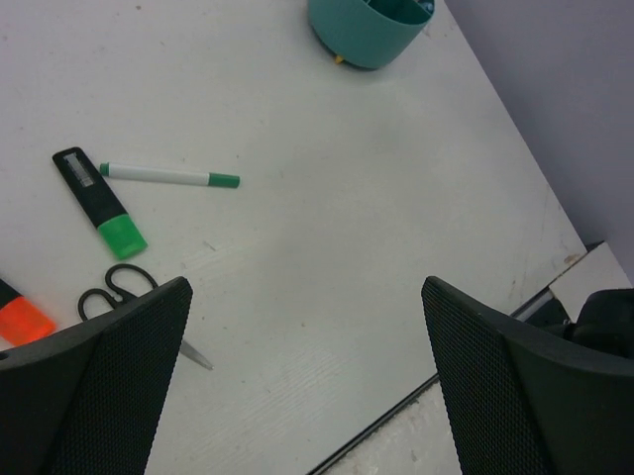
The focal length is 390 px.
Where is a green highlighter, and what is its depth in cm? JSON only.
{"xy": [101, 203], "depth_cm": 31.3}
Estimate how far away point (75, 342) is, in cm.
8.6
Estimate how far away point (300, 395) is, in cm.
34.9
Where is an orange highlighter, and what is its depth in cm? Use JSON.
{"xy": [20, 320], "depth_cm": 26.6}
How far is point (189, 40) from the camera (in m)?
0.419
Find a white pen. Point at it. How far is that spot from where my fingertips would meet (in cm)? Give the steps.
Where the fingertips would meet: at (301, 304), depth ≈ 14.8 cm
White pen: at (168, 176), depth ≈ 35.6 cm
Forward = object depth - fingertip depth = 35.6 - 14.8 = 20.8 cm
Right of the fingertips ≈ -13.5 cm
Down from the fingertips ≈ -8.3 cm
Straight-line distance = √(forward² + right² + down²) = √(20.8² + (-13.5)² + (-8.3)²) = 26.1 cm
